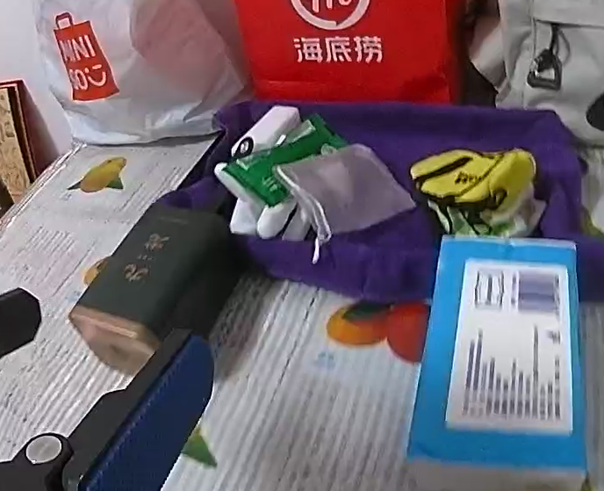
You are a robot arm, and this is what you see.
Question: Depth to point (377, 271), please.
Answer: 37.7 cm

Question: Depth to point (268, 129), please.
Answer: 49.4 cm

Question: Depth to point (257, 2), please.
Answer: 52.3 cm

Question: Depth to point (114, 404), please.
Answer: 9.2 cm

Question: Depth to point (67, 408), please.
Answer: 37.4 cm

